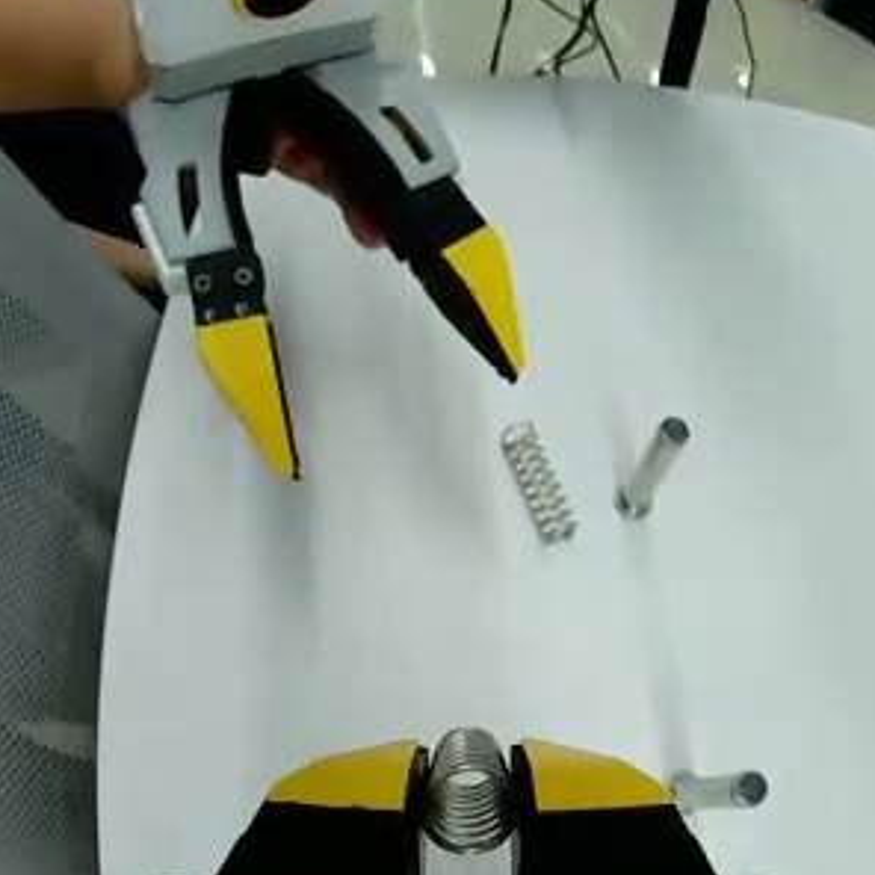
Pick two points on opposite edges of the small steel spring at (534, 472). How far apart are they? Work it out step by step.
Physical size ~ 5.6 cm
Opposite edges: (513, 423), (563, 540)
Size in the image = sqrt((563 - 513)**2 + (540 - 423)**2) = 127 px
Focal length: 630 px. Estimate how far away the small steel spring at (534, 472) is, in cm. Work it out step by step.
Depth = focal length * physical size / size in the image = 630 * 5.6 / 127 = 27.8 cm
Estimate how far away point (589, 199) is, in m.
0.367
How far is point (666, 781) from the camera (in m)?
0.200
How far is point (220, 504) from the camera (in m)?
0.257
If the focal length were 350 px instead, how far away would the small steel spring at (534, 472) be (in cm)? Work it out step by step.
Depth = focal length * physical size / size in the image = 350 * 5.6 / 127 = 15.4 cm
